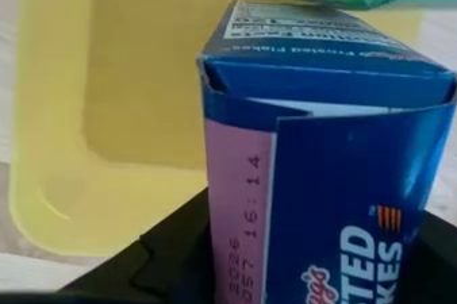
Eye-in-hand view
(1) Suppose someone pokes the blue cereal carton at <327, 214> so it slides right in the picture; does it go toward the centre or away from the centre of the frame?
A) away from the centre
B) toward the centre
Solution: A)
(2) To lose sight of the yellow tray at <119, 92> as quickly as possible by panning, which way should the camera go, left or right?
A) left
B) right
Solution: B)
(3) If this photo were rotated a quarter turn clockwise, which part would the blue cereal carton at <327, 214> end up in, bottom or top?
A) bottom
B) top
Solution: A)
